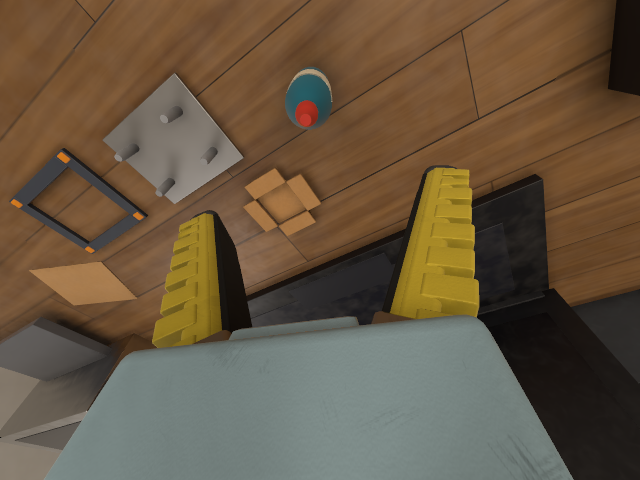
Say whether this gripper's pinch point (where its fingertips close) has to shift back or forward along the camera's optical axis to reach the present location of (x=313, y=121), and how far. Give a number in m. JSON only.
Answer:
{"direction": "forward", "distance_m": 0.147}

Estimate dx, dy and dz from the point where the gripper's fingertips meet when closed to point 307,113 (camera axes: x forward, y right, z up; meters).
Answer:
(0.133, -0.013, 0.120)

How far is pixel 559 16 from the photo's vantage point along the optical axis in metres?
0.357

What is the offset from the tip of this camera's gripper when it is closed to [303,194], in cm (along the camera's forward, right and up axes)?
(38.7, -3.4, 7.9)

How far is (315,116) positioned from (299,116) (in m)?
0.018

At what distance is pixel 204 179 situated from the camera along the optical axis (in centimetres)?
51.2

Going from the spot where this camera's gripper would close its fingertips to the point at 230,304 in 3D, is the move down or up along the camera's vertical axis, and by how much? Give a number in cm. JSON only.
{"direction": "down", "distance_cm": 3.7}

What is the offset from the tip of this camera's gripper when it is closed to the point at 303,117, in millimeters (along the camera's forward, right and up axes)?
(132, -17, 116)

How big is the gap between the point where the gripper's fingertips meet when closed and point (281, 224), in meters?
0.447

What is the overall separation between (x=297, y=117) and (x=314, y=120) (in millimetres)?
19

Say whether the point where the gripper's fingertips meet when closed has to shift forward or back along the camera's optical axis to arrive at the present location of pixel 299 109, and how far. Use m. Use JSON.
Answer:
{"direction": "forward", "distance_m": 0.140}

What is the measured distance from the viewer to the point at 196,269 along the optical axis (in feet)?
0.317

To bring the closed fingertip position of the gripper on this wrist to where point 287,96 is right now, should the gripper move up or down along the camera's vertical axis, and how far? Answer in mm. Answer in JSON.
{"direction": "up", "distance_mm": 163}

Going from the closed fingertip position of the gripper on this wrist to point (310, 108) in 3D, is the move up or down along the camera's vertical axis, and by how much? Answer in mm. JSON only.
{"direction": "up", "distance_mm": 129}

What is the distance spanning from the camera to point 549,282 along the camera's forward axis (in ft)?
2.345

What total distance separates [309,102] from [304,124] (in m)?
0.028

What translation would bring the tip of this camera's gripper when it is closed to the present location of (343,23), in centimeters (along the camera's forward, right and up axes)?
(22.4, 3.4, 29.4)

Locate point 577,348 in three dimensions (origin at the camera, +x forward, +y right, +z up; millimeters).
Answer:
(579, 585, -247)

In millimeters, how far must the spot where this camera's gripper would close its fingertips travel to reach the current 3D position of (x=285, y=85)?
365

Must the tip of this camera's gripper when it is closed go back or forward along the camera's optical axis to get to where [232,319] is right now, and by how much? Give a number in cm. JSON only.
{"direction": "back", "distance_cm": 5.9}
